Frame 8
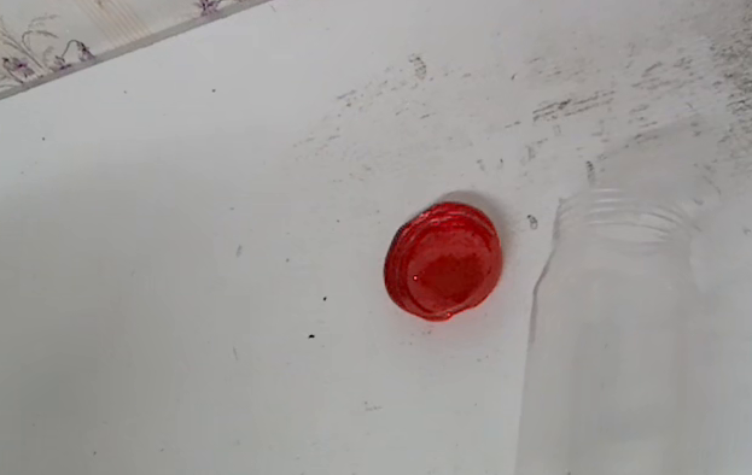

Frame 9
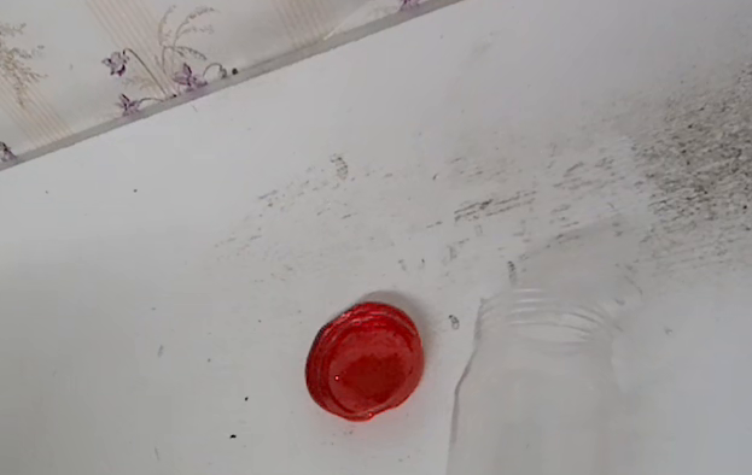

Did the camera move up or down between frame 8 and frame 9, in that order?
Up
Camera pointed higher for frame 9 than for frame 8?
Yes
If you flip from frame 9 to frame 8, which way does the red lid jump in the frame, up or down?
Up
